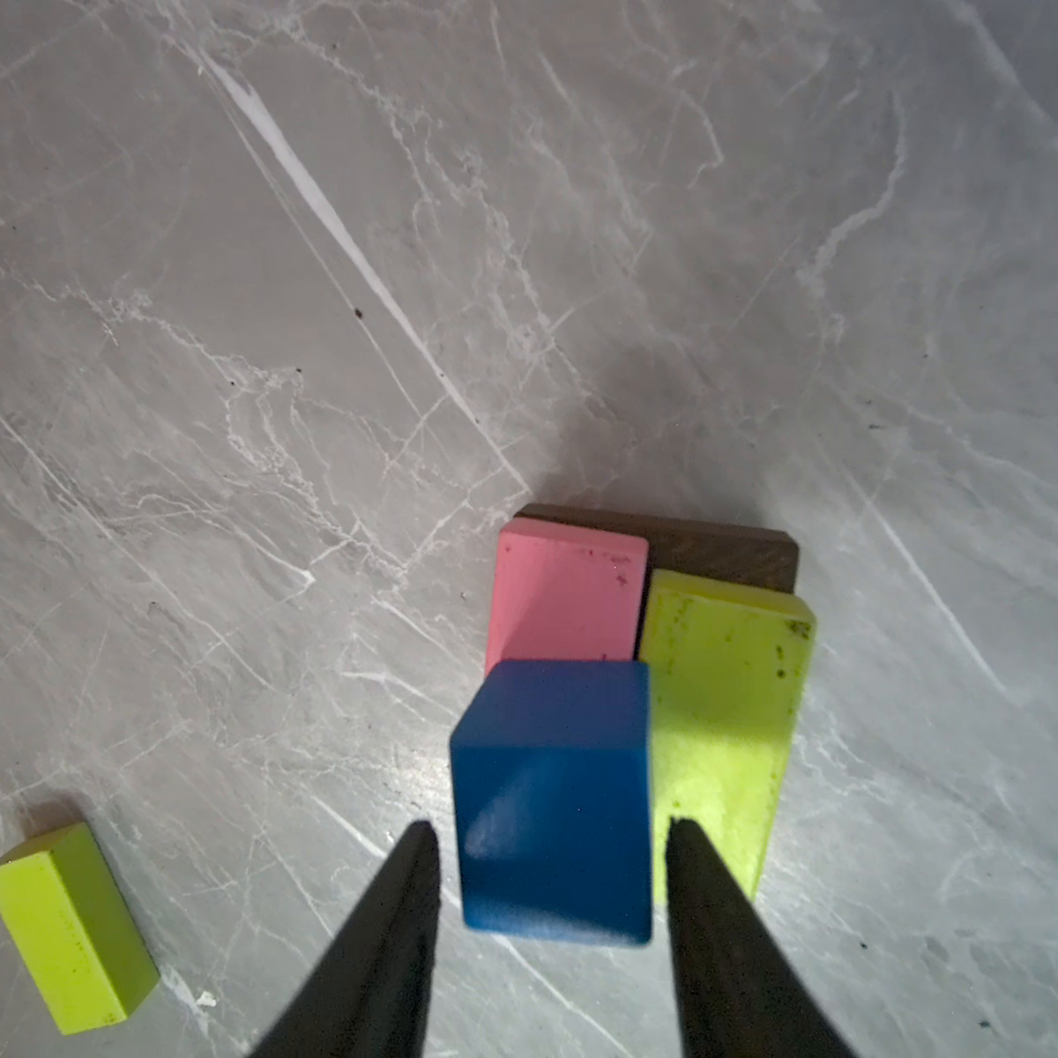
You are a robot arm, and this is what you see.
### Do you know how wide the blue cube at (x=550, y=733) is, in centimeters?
around 2.9 cm

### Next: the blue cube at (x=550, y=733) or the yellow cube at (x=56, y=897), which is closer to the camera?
the blue cube

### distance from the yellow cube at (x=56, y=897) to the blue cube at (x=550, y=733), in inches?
around 8.2 in

